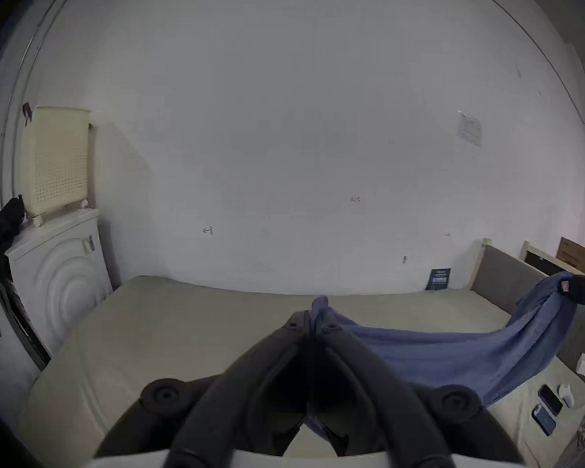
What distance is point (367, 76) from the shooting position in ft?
2.239

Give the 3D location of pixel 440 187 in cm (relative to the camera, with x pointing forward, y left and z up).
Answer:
(86.5, -75.5, 23.8)

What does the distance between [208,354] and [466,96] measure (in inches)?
66.56

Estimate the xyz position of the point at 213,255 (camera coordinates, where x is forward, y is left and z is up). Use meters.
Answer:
(0.898, 0.361, -0.099)

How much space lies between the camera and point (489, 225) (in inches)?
37.85

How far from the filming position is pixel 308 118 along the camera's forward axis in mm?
739

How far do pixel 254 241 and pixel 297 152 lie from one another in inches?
16.35

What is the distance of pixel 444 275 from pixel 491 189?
659mm

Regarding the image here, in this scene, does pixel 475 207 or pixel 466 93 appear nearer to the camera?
pixel 466 93

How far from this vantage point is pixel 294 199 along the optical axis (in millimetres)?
843

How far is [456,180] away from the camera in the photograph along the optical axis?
0.857 meters

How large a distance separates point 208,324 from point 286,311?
0.319 meters

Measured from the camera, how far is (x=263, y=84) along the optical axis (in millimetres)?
681

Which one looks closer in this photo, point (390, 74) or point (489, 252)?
point (390, 74)

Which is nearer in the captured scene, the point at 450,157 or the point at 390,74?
the point at 390,74

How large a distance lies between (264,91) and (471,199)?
1241mm

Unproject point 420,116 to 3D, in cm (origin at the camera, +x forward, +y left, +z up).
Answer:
(74.6, -59.1, 55.7)

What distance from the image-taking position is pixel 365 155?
0.800 meters

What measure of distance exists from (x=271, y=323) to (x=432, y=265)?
3.076 ft

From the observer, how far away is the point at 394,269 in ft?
3.242

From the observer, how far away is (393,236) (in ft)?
3.041
